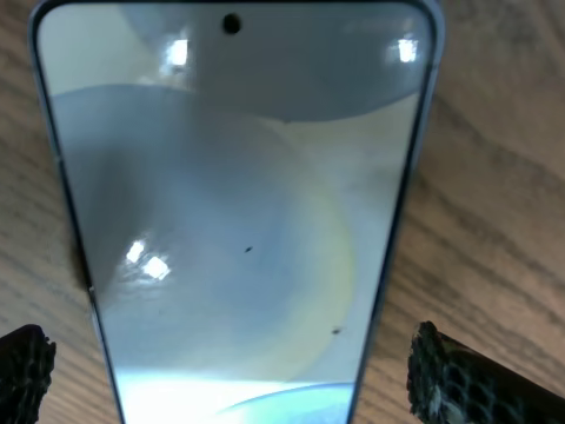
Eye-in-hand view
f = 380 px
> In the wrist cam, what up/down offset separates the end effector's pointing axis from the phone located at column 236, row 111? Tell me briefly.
5.7 cm up relative to the gripper axis.
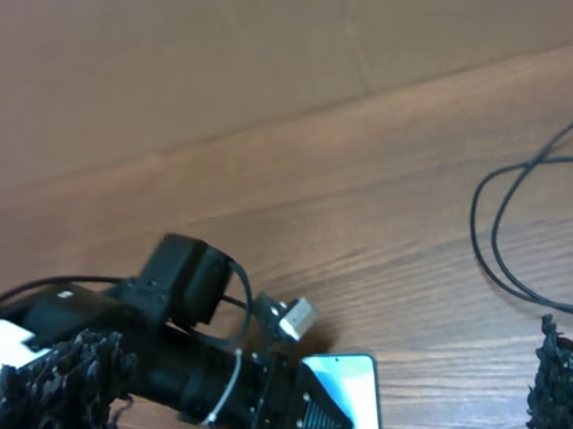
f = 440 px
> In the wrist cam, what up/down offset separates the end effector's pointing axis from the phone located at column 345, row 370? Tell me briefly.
26.9 cm down relative to the gripper axis.
